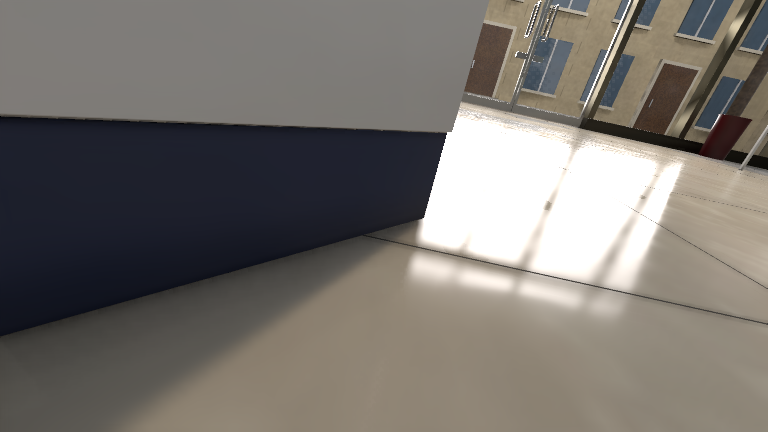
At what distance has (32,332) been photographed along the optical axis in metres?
0.137

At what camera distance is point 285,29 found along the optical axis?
0.157 metres

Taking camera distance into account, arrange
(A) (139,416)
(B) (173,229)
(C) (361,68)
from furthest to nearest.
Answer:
(C) (361,68)
(B) (173,229)
(A) (139,416)

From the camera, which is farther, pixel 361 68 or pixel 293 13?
pixel 361 68

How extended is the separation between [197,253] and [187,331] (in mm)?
42

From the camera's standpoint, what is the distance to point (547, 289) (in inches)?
10.06

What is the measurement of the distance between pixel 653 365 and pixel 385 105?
23.6cm

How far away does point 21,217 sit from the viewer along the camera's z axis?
12.1cm

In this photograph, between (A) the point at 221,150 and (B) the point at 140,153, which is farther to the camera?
(A) the point at 221,150

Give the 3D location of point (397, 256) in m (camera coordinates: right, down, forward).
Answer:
(0.011, 0.032, 0.255)

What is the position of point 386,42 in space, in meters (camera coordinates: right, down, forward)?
(0.002, -0.109, 0.203)

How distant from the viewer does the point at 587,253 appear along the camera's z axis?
340 mm

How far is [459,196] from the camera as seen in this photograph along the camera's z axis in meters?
0.432

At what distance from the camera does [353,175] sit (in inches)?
9.29

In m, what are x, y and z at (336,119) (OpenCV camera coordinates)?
(-0.029, -0.060, 0.201)

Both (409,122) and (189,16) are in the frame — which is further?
(409,122)

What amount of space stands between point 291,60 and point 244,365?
0.485 ft

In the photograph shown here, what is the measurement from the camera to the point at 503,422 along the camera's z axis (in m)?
0.143

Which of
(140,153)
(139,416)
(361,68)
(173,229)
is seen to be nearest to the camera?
(139,416)

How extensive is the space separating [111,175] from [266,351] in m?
0.101

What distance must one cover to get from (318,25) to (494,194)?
37.1cm

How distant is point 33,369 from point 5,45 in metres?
0.115

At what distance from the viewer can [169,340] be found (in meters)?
0.146
